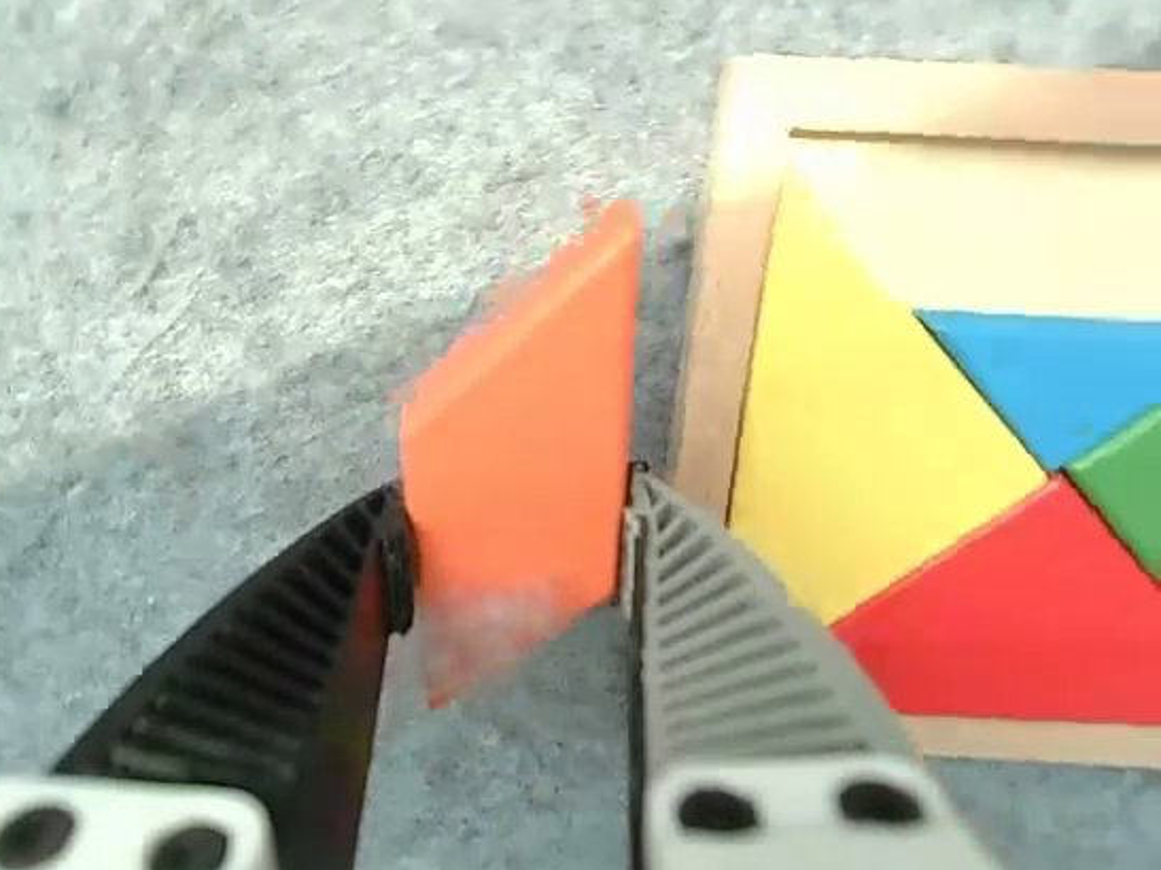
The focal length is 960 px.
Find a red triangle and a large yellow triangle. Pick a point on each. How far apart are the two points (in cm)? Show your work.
Red triangle: pixel (1030, 622), depth ≈ 16.2 cm
Large yellow triangle: pixel (875, 459), depth ≈ 15.2 cm
Difference across the image ≈ 4.2 cm
Depth difference = 16.2 - 15.2 = 1.0 cm
Total distance = √(difference across the image² + depth difference²) = √(4.2² + 1.0²) = 4.3 cm
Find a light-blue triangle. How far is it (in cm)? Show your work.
Location: (1068, 380)
Opposite edges: (1035, 456), (1042, 316)
Size in pixels = √((1042 - 1035)² + (456 - 316)²) = 140 px
Real size ≈ 2.3 cm
Distance from the camera = focal length × real size / size in pixels = 960 × 2.3 / 140 = 15.8 cm
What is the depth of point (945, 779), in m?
0.18
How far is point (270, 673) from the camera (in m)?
0.09
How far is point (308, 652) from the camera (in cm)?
9.9
